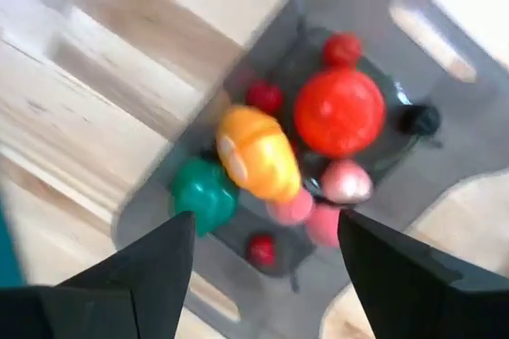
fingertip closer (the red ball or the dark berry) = the red ball
